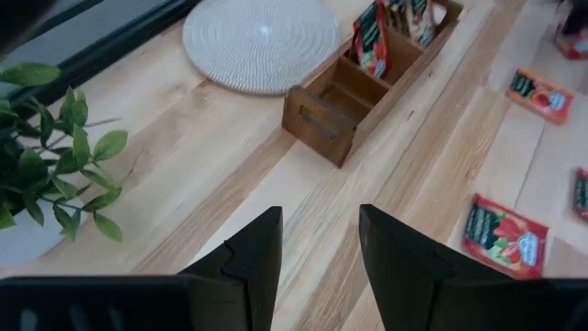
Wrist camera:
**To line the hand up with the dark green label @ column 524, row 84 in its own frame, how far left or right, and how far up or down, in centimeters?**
It's 28.5 cm right and 2.7 cm up.

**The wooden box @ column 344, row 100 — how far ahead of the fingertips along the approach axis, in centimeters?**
Approx. 24.1 cm.

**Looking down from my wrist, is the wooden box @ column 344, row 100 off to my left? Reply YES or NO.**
NO

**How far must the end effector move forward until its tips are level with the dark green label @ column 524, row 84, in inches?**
Approx. 11.9 in.

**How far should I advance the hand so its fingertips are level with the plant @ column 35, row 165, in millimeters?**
Looks like 79 mm.

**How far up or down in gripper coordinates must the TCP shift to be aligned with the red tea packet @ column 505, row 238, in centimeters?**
Move 10.4 cm down.

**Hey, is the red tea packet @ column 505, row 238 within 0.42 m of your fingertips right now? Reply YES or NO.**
YES

